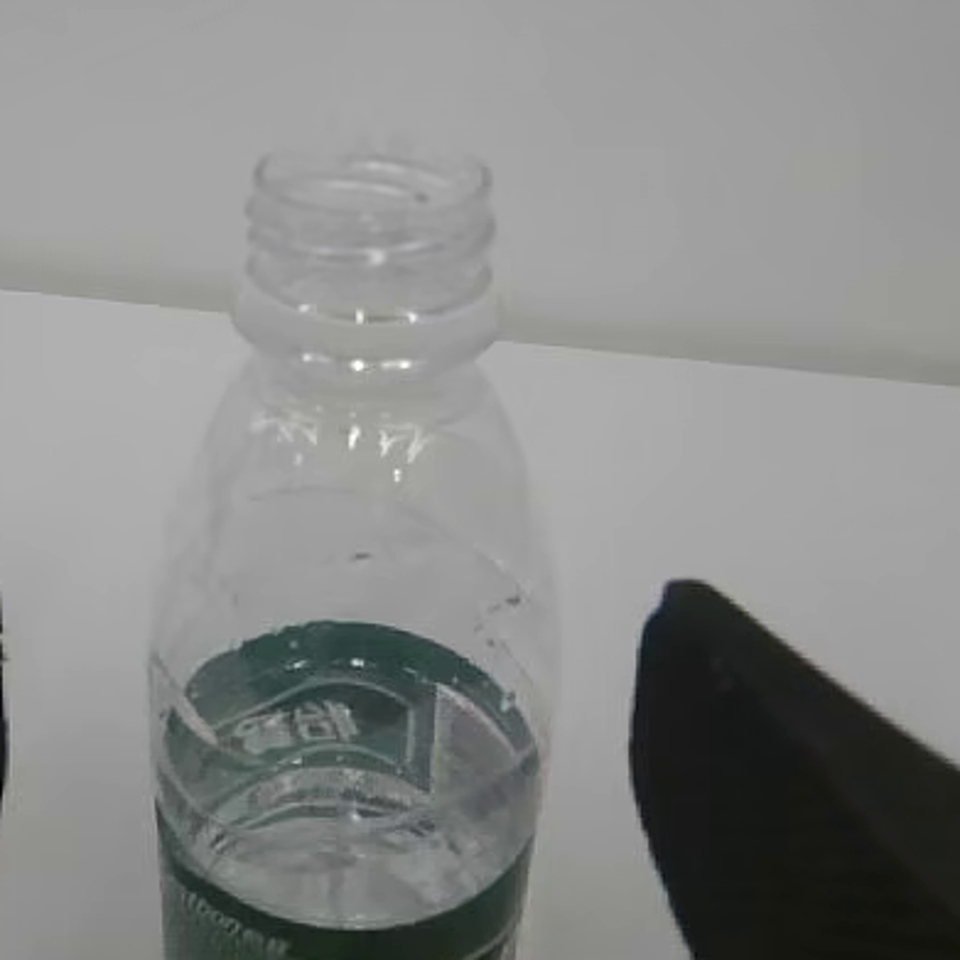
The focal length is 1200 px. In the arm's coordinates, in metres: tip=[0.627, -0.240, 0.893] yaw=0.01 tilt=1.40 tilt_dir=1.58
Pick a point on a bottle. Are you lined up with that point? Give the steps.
Bottle: at (357, 450)
Where the gripper would land if lowered vertically: below the picture
Error right in the picture ~ 0.023 m
Error up in the picture ~ 0.226 m
Picture right, in the arm's axes = (cos(yaw), sin(yaw)) = (cos(0.01), sin(0.01)) = (1.000, 0.010)
Picture up, in the arm's axes = (-sin(yaw), cos(yaw)) = (-0.010, 1.000)
Move = error right * picture right + error up * picture up = 0.023 * (1.000, 0.010) + 0.226 * (-0.010, 1.000) = (0.021, 0.226) m
New position = tip + move = (0.627, -0.240) + (0.021, 0.226) = (0.648, -0.014) m
Distance to move = sqrt(0.021**2 + 0.226**2) = 0.227 m
Lined up (within 0.02 m)? 0.227 >= 0.02, so no
